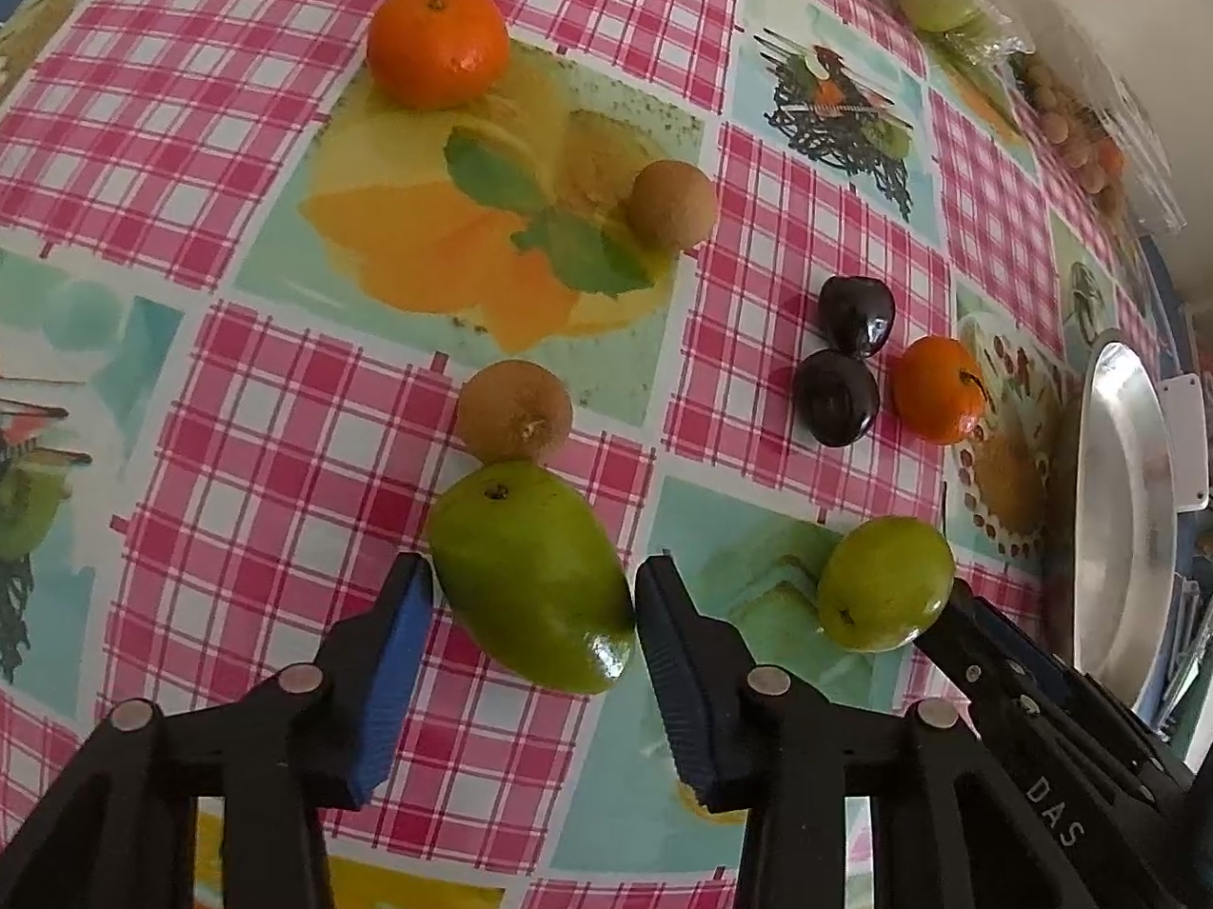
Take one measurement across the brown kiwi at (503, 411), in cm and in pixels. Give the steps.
Physical size ~ 2.5 cm
Edges: (455, 411), (572, 413)
Size in the image = sqrt((572 - 455)**2 + (413 - 411)**2) = 117 px
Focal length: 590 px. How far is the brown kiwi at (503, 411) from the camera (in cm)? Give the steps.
Distance = focal length * physical size / size in the image = 590 * 2.5 / 117 = 12.6 cm
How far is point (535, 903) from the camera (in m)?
0.117
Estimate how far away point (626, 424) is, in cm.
14.9
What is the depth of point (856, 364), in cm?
14.7
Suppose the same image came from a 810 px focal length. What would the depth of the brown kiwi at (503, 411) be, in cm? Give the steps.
Distance = focal length * physical size / size in the image = 810 * 2.5 / 117 = 17.3 cm
